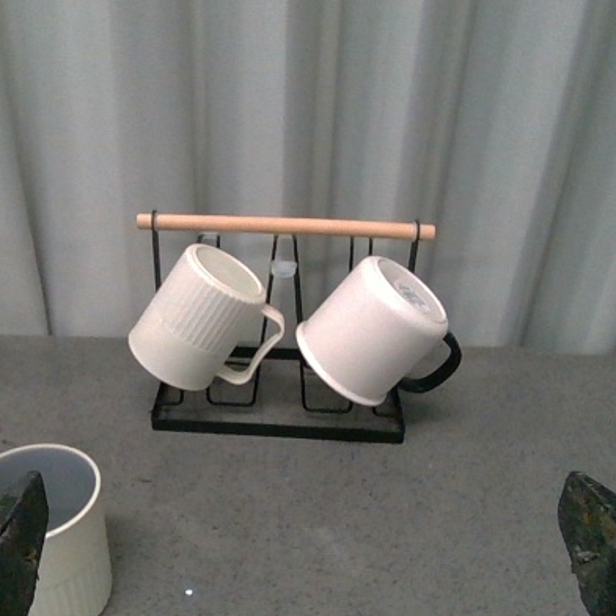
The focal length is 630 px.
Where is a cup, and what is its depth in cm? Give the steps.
Pixel: (209, 300)
Edge pixels: (171, 384), (249, 271)
Size in pixels = √((249 - 171)² + (384 - 271)²) = 137 px
True size ≈ 11.3 cm
Depth = focal length × true size / size in pixels = 630 × 11.3 / 137 = 52.0 cm
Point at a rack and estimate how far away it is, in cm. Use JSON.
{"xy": [286, 403], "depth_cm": 60.1}
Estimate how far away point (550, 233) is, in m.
0.673
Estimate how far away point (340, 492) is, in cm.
49.9
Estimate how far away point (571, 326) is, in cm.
70.6
